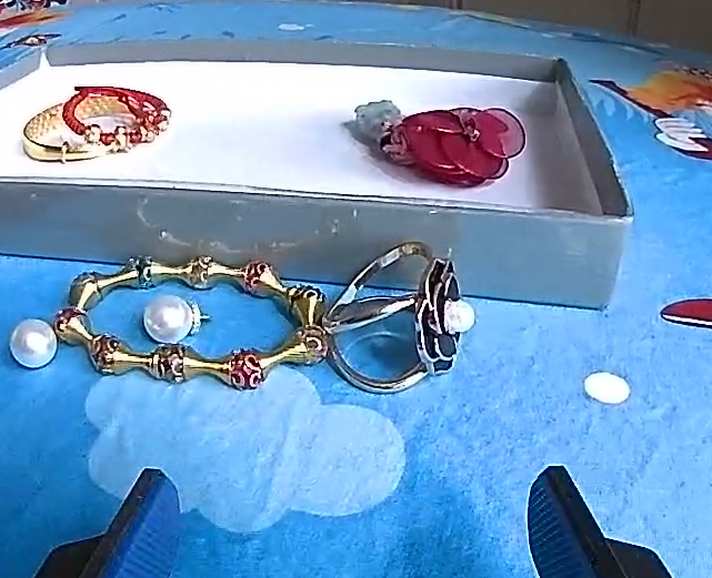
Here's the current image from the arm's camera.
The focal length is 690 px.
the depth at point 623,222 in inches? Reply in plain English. Depth: 7.4 in.
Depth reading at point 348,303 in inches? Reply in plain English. 7.8 in or so.
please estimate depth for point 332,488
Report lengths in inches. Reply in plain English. Maybe 6.0 in.
